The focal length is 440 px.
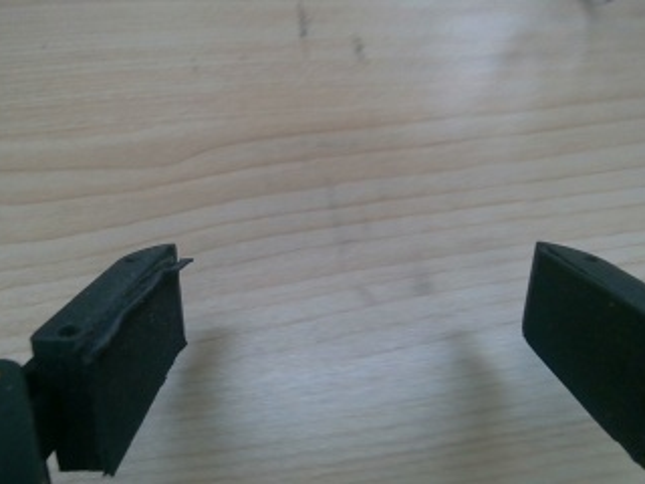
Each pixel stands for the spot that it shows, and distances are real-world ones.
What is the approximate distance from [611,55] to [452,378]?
0.152 m

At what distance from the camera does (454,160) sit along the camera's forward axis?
0.150m

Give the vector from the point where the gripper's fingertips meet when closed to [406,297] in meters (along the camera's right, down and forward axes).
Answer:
(0.018, 0.008, 0.013)

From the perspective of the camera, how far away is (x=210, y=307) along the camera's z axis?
0.122 metres

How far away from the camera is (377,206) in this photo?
14.0 centimetres

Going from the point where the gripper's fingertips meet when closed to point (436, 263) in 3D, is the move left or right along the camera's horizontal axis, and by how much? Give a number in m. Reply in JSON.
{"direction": "right", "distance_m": 0.028}

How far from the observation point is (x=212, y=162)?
14.6 centimetres

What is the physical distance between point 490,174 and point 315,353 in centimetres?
8.4

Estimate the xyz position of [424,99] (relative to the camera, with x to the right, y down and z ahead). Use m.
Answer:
(0.038, -0.053, 0.163)

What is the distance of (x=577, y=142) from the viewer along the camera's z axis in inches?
6.13

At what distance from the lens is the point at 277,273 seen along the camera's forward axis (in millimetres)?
128

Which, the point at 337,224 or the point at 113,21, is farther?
the point at 113,21

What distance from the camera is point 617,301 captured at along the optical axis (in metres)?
0.072

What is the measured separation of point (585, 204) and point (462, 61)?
2.87 inches

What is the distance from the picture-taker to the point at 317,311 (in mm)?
123

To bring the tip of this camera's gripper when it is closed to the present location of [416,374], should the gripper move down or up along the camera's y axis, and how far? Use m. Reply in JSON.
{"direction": "down", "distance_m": 0.028}

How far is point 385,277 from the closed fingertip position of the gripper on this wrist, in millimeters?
20

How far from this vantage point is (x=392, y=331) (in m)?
0.121

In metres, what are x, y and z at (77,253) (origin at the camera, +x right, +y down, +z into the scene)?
(-0.073, 0.003, 0.128)

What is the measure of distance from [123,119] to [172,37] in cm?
4.6

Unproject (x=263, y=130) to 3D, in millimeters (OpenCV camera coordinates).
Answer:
(-21, -39, 153)

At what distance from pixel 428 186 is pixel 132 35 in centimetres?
13.4

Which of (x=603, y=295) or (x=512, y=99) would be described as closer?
(x=603, y=295)

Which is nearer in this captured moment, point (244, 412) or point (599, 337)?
point (599, 337)

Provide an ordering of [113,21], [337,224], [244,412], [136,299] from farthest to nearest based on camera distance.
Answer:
1. [113,21]
2. [337,224]
3. [244,412]
4. [136,299]

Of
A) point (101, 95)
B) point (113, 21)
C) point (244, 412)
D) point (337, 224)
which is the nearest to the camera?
point (244, 412)

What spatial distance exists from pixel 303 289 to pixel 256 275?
14 mm
